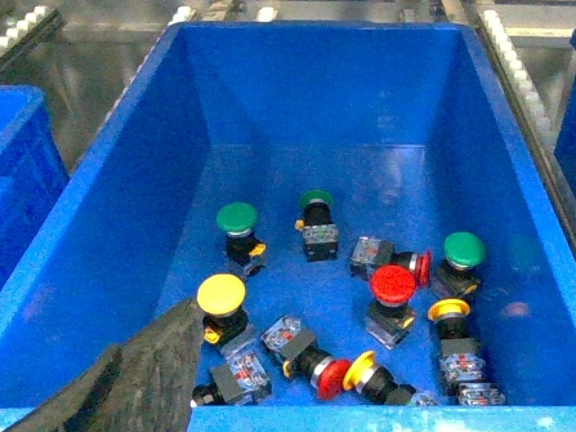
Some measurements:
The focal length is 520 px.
Seen from the camera, which direction should I sweep my arm to get from the red button at 392,281 over to the yellow button at 220,294: right or left?
left
If the yellow button at 220,294 were pushed straight toward the red button at 392,281, which way would it move from the camera's view, left or right?
right
